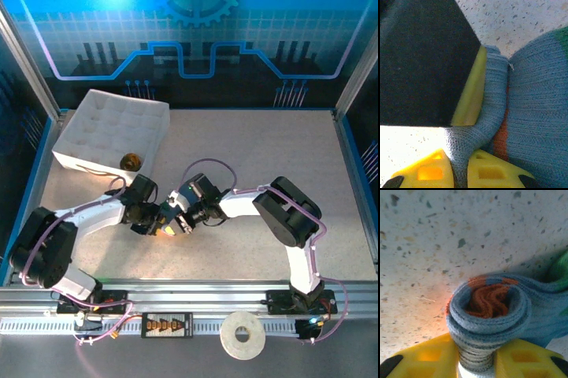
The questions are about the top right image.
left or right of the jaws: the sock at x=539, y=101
right
